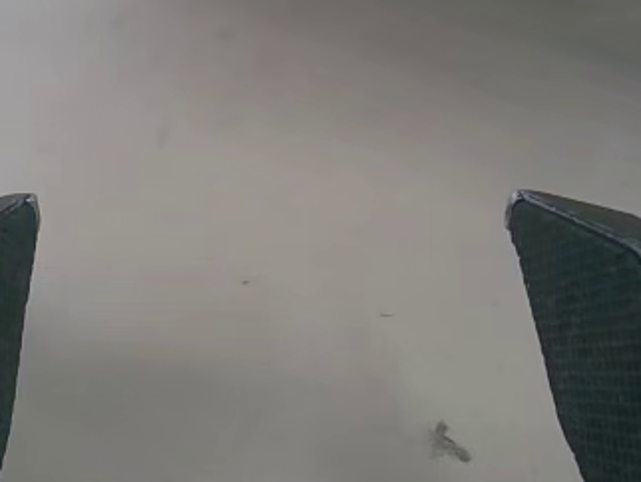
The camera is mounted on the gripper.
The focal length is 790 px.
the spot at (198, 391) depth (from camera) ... 0.145 meters.
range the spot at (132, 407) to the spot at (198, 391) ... 0.012 meters.
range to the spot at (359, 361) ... 0.154 meters.
